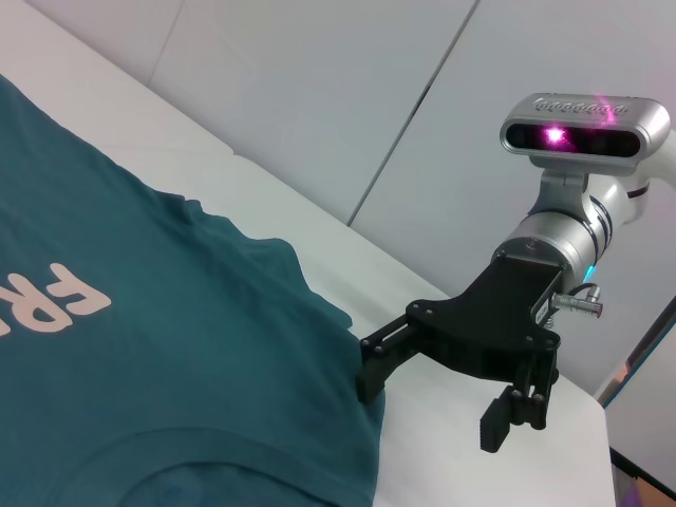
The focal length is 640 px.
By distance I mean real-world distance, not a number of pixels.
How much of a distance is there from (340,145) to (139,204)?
0.375m

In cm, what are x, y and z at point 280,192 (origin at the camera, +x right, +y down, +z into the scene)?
(-6.6, -8.5, 83.9)

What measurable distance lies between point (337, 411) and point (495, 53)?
0.536 metres

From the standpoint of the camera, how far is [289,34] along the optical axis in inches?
33.91

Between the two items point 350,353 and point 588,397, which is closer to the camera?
point 350,353

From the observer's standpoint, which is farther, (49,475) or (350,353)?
(350,353)

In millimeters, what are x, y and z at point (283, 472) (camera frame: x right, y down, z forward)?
(-25, 115, 345)

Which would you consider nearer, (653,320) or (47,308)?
(47,308)

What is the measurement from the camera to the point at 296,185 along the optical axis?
0.896 meters

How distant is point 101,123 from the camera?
0.698m

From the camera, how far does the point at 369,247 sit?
0.835 m

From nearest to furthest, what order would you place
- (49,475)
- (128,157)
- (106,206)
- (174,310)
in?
(49,475), (174,310), (106,206), (128,157)

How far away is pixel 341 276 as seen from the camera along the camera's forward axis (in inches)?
26.64

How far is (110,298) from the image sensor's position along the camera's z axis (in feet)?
1.338

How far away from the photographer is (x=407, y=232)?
2.798ft

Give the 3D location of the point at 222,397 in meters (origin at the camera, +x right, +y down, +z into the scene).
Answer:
(-0.064, 0.082, 0.377)

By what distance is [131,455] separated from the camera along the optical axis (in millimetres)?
300

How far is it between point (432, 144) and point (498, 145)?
0.266 feet

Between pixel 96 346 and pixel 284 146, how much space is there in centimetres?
57.7

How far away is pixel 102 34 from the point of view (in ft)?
3.165

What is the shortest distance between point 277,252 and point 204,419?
0.786ft

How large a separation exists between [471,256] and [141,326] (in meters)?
0.527

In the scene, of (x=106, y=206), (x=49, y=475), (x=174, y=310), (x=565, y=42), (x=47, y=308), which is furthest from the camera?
(x=565, y=42)
